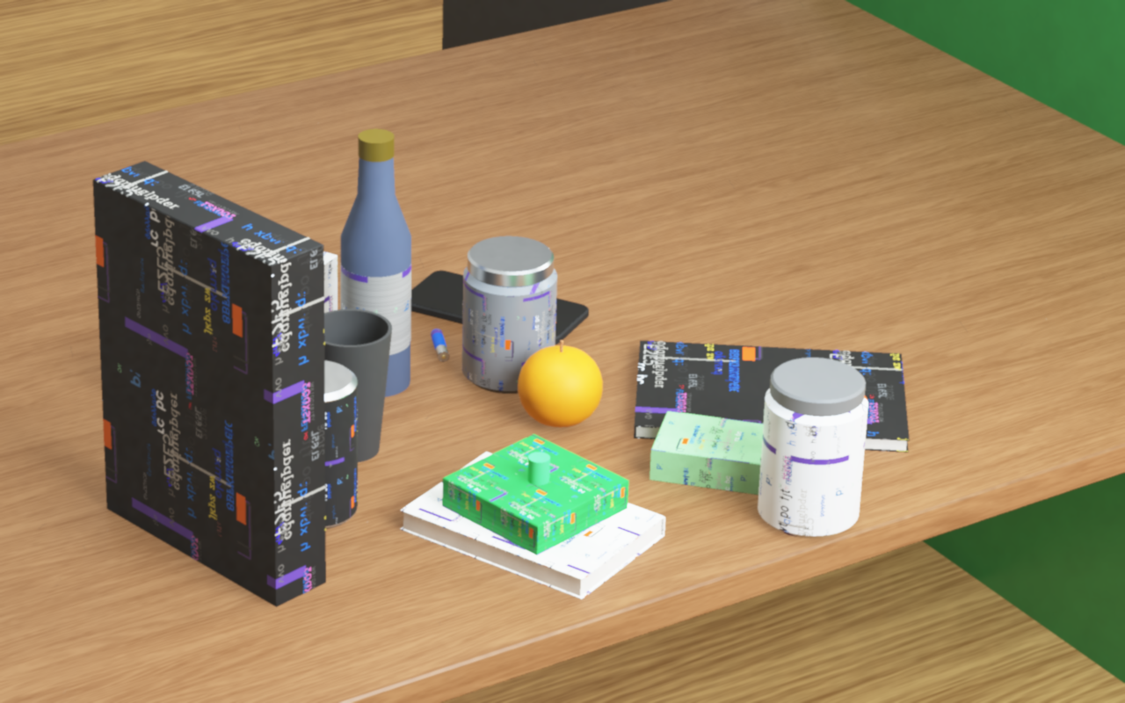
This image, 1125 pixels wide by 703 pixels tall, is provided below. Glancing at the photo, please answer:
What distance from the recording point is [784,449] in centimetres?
247.6

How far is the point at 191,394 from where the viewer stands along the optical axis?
2383mm

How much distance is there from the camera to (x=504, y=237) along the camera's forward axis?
8.904ft

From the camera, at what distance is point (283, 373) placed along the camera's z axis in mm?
2310

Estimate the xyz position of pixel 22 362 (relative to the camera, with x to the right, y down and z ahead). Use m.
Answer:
(-0.469, 0.010, 2.735)

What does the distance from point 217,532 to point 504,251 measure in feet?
1.354

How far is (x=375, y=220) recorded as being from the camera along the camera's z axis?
103.52 inches

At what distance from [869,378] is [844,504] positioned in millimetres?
255

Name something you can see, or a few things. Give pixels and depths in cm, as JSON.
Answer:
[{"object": "jar", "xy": [506, 309], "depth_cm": 266.6}, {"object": "battery", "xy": [439, 345], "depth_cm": 276.4}]

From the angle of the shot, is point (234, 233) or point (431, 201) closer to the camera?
point (234, 233)

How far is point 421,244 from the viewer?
296.7 cm

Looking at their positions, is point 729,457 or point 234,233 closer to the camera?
point 234,233

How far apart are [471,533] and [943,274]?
0.676 metres

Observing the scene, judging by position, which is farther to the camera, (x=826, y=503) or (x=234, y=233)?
(x=826, y=503)

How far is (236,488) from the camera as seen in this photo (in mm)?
2381

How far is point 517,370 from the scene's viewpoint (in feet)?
8.839

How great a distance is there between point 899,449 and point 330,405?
50.3 cm

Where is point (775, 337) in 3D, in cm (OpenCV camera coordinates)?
(19.1, -1.3, 282.0)
